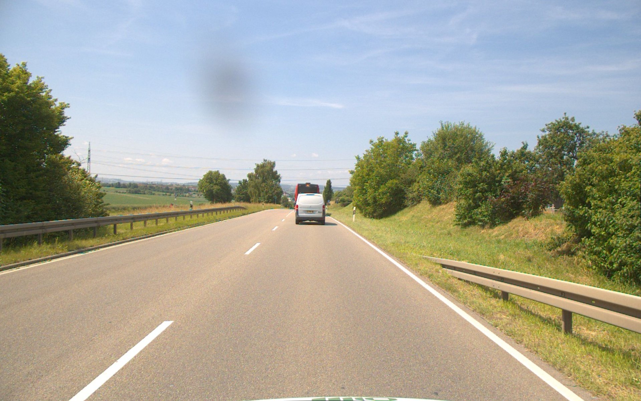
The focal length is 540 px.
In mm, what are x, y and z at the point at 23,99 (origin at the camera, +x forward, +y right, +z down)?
(17772, -9968, -3066)

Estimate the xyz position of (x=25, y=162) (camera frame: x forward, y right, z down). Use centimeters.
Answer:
(1947, -1086, -118)

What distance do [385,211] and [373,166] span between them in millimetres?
5042

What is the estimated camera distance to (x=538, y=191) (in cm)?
2083

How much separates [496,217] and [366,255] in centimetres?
952

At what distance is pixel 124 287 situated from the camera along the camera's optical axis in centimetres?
917

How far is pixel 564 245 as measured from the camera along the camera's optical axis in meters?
14.7

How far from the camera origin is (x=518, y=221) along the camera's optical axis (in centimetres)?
2056

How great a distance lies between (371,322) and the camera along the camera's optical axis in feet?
22.1

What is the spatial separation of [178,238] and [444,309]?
15.1m

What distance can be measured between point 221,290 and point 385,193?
4127 centimetres

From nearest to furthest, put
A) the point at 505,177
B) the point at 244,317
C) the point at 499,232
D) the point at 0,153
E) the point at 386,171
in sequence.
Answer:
the point at 244,317, the point at 0,153, the point at 499,232, the point at 505,177, the point at 386,171

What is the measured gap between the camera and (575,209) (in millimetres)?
13857

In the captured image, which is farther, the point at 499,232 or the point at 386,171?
the point at 386,171

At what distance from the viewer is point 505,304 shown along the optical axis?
7661 millimetres

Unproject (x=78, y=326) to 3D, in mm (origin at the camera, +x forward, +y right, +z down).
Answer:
(6389, -2932, 1457)

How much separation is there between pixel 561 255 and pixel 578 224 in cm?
90

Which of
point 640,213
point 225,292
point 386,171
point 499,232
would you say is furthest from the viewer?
point 386,171

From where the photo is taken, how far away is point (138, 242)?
18.4m

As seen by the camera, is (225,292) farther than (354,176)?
No

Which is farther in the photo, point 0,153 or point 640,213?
point 0,153

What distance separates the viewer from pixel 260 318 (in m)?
6.87

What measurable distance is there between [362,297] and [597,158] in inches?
294
